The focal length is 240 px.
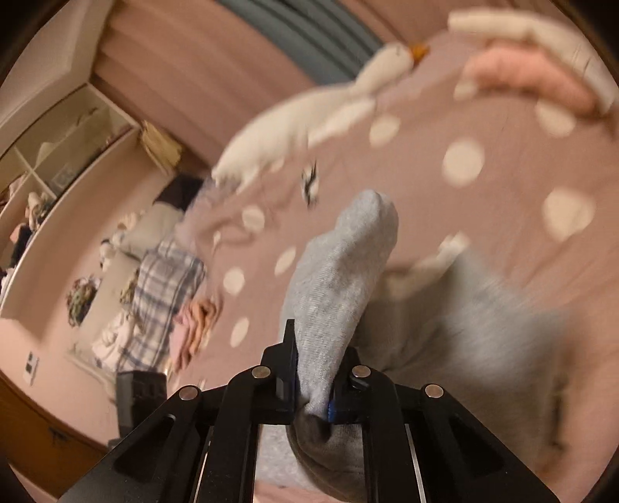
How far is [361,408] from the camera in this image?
0.067m

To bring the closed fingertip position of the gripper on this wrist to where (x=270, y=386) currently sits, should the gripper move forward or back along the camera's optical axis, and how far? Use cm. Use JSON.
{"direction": "back", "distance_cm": 5.2}

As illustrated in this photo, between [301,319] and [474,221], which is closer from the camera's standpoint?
[301,319]

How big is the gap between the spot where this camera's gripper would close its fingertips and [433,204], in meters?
0.266

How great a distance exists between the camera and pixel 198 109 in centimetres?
113.8

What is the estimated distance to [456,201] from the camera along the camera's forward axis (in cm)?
26.2

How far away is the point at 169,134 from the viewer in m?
1.316

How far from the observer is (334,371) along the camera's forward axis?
0.082 metres

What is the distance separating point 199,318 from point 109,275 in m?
0.936

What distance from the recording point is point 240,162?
0.681m

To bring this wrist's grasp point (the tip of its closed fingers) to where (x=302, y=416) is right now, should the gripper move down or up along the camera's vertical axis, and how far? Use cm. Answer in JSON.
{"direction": "down", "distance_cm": 2.1}

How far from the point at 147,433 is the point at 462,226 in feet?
1.040

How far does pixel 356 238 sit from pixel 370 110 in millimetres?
566

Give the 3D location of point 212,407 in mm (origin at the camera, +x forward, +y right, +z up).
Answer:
(65, -32, -47)

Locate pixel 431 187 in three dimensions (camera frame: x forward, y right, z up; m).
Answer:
(0.307, 0.182, 0.117)

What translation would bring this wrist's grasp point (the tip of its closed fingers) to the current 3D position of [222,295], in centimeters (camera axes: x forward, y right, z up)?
(53.4, -25.2, -4.8)

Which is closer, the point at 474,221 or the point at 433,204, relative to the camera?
the point at 474,221

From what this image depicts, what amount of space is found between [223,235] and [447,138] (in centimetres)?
65.2

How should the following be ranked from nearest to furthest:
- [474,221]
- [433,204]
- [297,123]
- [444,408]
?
[444,408] → [474,221] → [433,204] → [297,123]

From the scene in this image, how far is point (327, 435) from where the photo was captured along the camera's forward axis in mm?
79

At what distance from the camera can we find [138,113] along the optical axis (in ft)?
3.786

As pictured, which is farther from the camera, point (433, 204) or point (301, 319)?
point (433, 204)

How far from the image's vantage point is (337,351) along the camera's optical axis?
86 mm

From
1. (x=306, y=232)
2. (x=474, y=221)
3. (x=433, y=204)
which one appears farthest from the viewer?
(x=306, y=232)

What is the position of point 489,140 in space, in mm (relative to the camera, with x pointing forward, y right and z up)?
(234, 260, 181)

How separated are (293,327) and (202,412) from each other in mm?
55

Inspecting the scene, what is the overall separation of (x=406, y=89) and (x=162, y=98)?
59.12 inches
